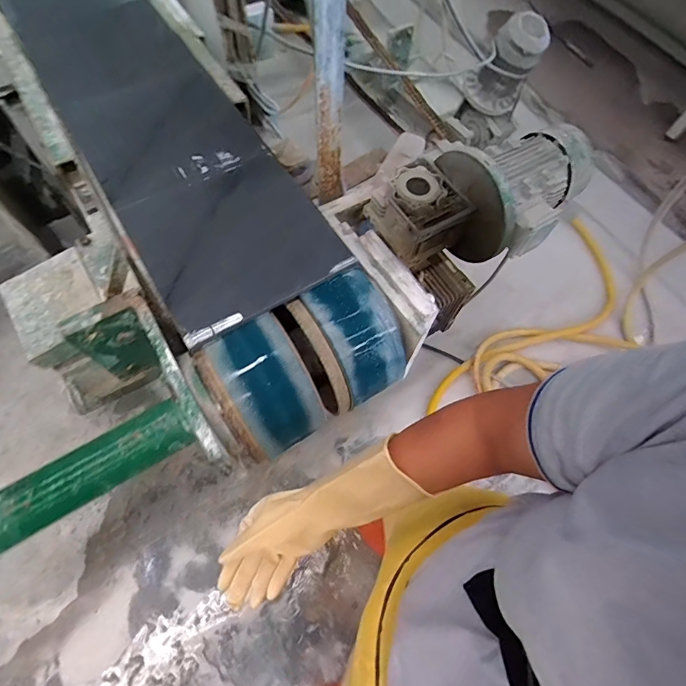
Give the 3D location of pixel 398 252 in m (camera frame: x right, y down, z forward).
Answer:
(0.097, -0.156, 0.697)

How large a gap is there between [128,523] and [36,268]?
2.477 feet

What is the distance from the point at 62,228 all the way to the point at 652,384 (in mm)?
1864

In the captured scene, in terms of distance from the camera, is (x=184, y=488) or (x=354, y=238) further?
(x=184, y=488)

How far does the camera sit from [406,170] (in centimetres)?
68.0

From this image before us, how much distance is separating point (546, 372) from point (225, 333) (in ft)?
3.914

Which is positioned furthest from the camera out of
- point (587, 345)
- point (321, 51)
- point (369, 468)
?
point (587, 345)

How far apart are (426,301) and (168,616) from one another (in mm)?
1081

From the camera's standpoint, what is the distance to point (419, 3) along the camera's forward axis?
7.146ft

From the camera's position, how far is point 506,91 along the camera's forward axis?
1374 mm

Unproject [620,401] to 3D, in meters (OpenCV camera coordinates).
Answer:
(0.158, 0.033, 0.229)

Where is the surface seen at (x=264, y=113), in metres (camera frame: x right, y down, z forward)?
(-0.197, -0.573, 1.005)

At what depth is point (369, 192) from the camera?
0.780 m

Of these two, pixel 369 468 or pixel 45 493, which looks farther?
pixel 45 493

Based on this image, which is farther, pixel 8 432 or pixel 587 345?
pixel 587 345

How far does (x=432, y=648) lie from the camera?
28.4 cm

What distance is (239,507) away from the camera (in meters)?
1.210

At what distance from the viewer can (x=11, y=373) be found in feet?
4.291

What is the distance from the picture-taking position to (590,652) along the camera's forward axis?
7.02 inches

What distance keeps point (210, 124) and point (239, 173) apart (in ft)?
0.523

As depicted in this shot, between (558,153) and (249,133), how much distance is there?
0.549 metres

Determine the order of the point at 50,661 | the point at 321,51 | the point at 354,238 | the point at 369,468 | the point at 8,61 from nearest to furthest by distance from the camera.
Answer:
1. the point at 369,468
2. the point at 321,51
3. the point at 354,238
4. the point at 8,61
5. the point at 50,661

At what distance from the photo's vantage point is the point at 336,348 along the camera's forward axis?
0.646 m
